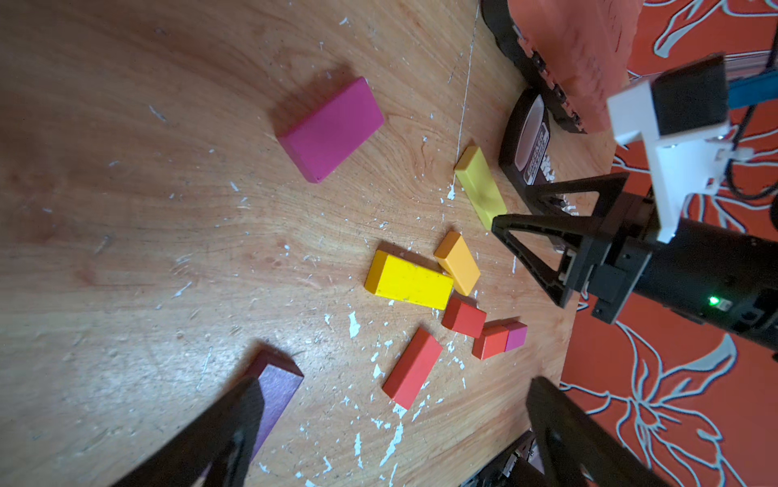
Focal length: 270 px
> What's the camera depth reading for the purple block located at <280, 390>?
Its depth is about 0.16 metres.
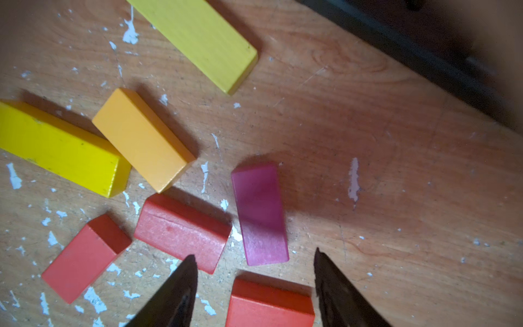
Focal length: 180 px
> What's the camera depth reading for the magenta block?
Its depth is about 0.12 metres.
